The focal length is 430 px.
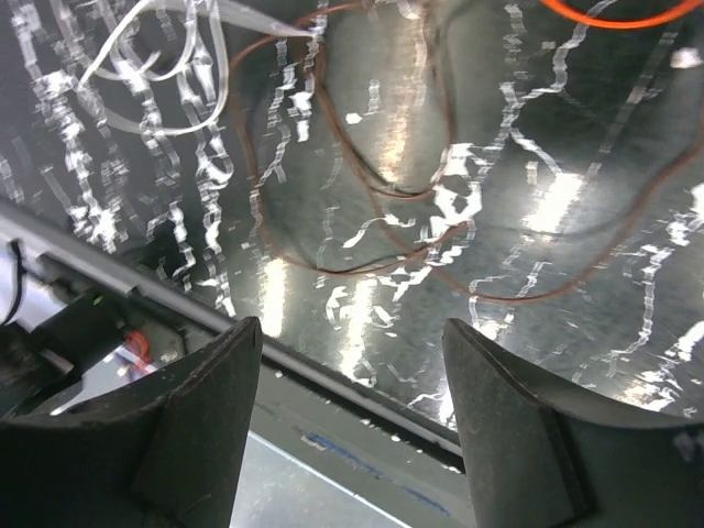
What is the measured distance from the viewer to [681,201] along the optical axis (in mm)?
174

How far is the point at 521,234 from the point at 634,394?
0.111 m

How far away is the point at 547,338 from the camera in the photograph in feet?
0.776

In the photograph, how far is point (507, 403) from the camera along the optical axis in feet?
0.283

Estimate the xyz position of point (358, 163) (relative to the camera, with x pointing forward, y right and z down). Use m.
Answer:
(0.232, 0.001, -0.057)

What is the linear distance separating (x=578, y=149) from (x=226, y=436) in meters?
0.173

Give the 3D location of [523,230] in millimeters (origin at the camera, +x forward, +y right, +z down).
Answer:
(211, 82, -19)

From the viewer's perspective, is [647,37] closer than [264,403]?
Yes

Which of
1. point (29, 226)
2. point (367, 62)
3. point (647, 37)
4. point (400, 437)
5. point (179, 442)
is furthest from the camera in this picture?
point (29, 226)

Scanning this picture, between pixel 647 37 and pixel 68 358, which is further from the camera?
pixel 68 358

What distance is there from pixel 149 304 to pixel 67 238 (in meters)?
0.108

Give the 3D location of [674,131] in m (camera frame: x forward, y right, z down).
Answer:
(0.162, 0.121, -0.052)

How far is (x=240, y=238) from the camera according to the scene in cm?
30.7

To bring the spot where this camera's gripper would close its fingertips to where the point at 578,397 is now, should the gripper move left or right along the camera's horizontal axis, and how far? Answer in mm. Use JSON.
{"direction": "right", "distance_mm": 43}

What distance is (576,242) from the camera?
20.1 centimetres

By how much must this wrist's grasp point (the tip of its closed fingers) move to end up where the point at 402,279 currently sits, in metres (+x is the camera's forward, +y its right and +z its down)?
(0.112, 0.029, -0.013)

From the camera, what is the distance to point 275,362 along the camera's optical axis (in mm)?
378

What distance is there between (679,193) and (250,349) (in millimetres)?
177

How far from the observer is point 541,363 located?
247mm

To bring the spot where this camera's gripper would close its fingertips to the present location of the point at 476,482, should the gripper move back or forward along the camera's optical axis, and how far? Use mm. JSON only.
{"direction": "back", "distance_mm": 40}

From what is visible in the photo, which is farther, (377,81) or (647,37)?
(377,81)

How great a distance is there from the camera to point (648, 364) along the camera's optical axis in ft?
0.714

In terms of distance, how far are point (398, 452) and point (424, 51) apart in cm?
30.0

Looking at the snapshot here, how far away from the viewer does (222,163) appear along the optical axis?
0.906 ft

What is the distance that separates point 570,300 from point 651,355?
4.8 centimetres

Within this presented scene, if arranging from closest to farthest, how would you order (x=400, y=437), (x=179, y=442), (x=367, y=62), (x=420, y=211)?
1. (x=179, y=442)
2. (x=367, y=62)
3. (x=420, y=211)
4. (x=400, y=437)

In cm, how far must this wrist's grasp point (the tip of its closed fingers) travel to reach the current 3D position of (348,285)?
13.5
